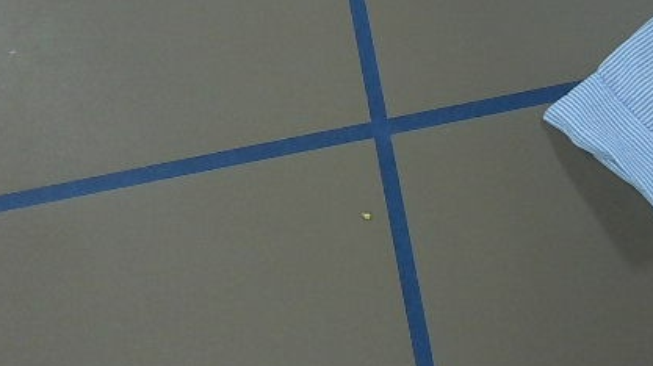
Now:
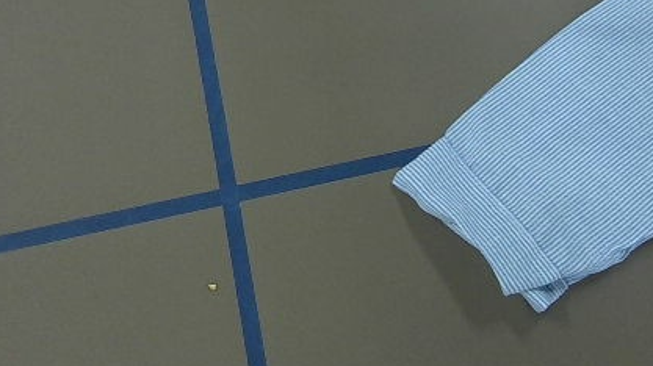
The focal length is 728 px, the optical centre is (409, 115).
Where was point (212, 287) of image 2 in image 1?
[365, 216]
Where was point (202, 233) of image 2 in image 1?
[355, 164]
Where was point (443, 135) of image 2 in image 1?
[596, 70]
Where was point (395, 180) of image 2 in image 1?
[546, 116]
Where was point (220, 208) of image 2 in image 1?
[371, 141]
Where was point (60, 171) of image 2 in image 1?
[219, 102]
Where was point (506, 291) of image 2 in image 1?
out of view
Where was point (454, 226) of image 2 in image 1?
[609, 161]
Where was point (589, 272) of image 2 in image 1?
out of view
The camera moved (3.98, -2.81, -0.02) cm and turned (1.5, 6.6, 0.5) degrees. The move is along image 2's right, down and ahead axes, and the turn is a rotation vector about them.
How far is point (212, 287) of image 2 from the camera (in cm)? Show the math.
Same point in image 1: (365, 216)
Lens distortion: small
With the camera's turn undone = (365, 216) rotated by (-1.5, -6.6, -0.5) degrees = (280, 238)
Shift in x = 280 − 212 = 68 px
Pixels from centre = 280 − 409 = -129 px
Depth = (focal length × move right − pixels from centre × move ahead) / shift = (728 × 3.98 − (-129) × (-0.02)) / 68 = (2897.44 − 2.58) / 68 = 2894.86 / 68 = 42.6 cm
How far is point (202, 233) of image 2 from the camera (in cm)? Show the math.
Same point in image 1: (355, 164)
Lens distortion: small
With the camera's turn undone = (355, 164) rotated by (-1.5, -6.6, -0.5) degrees = (270, 185)
Shift in x = 270 − 202 = 68 px
Pixels from centre = 270 − 409 = -139 px
Depth = (focal length × move right − pixels from centre × move ahead) / shift = (728 × 3.98 − (-139) × (-0.02)) / 68 = (2897.44 − 2.78) / 68 = 2894.66 / 68 = 42.6 cm
